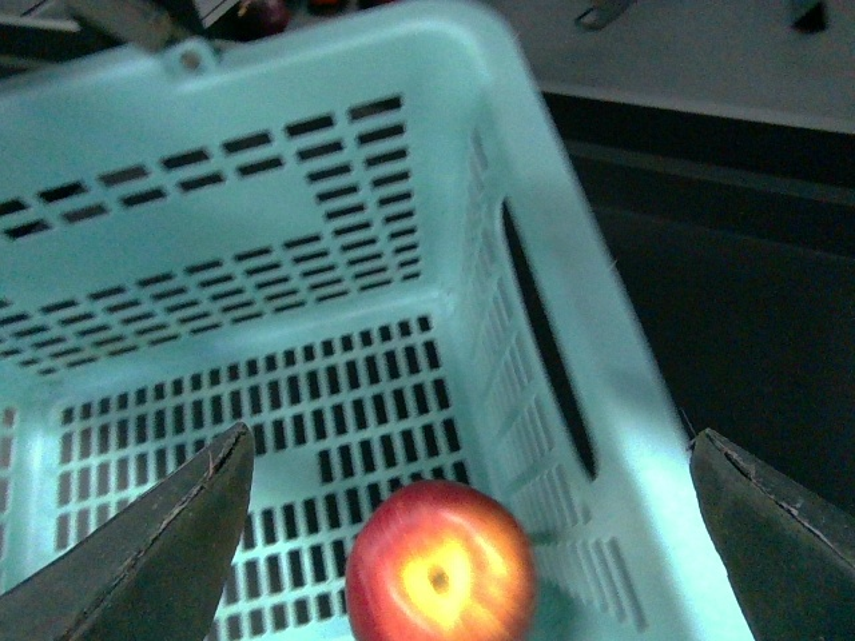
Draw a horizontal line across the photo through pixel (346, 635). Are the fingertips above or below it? The fingertips appear above pixel (346, 635) in the photo.
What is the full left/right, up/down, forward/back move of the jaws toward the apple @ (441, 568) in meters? Move 0.002 m left, 0.119 m down and 0.058 m forward.
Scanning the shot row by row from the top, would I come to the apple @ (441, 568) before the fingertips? No.
